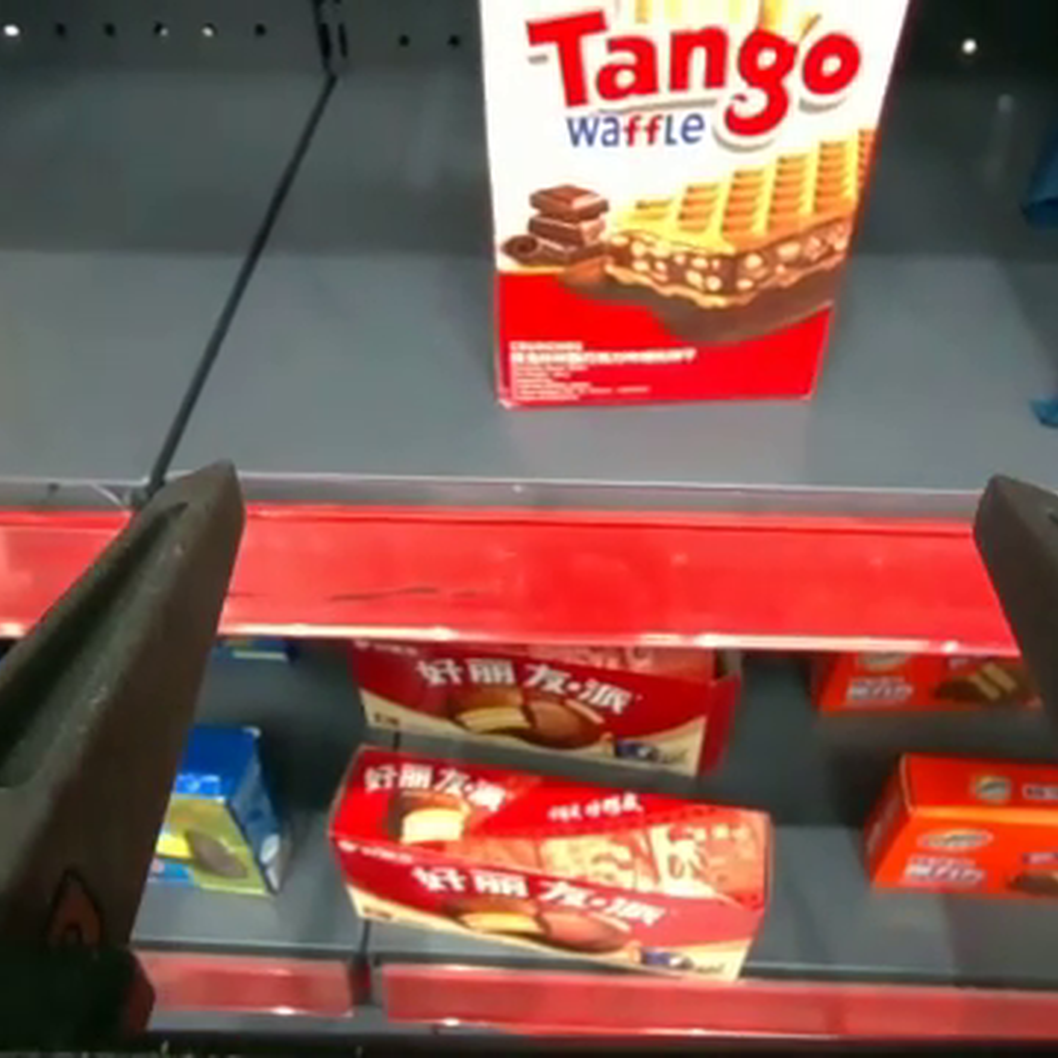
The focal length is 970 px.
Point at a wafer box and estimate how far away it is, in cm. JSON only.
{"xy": [680, 107], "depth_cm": 24.3}
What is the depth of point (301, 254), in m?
0.37
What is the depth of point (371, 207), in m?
0.40
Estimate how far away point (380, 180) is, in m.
0.41
